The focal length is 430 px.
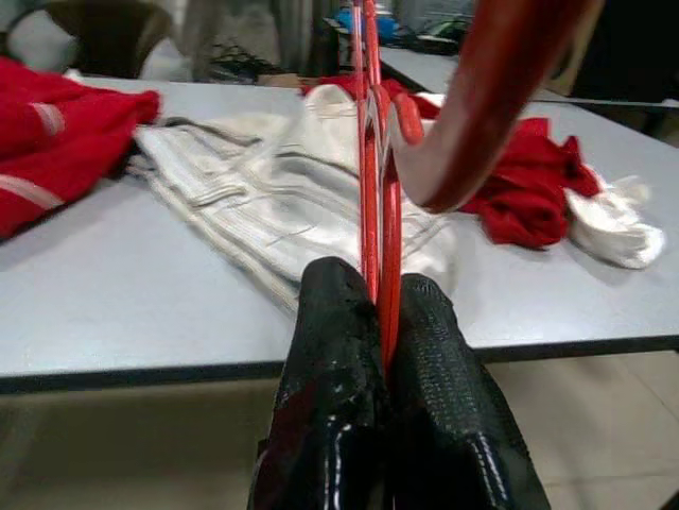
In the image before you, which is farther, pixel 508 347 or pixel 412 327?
pixel 508 347

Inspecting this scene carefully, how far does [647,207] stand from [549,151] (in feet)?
0.535

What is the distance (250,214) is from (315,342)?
0.294 metres

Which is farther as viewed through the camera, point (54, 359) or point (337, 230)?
point (337, 230)

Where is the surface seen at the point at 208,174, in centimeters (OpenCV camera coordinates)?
(-12.1, -7.2, 40.1)

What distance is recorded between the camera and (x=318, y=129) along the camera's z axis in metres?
0.401

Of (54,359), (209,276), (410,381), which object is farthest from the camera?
(209,276)

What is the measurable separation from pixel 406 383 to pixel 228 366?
0.613 feet

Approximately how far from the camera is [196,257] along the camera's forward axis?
12.11 inches

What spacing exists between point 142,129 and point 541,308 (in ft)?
1.315

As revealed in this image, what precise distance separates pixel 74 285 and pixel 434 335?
276 millimetres

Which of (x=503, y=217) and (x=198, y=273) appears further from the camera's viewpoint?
(x=503, y=217)

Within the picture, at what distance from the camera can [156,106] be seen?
0.473m

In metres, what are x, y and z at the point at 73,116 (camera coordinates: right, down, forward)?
(-0.229, -0.118, 0.371)

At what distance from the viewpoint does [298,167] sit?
14.64 inches

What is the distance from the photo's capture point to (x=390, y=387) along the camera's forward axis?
0.214ft

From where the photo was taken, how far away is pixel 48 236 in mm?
316

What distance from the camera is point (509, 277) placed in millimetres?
333

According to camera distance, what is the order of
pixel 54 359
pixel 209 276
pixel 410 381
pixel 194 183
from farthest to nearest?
pixel 194 183
pixel 209 276
pixel 54 359
pixel 410 381

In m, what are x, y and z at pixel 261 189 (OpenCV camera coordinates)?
(-0.068, -0.055, 0.382)

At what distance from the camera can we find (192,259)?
30.5 cm

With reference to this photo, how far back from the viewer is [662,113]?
101.0 centimetres

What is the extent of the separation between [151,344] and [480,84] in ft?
0.760
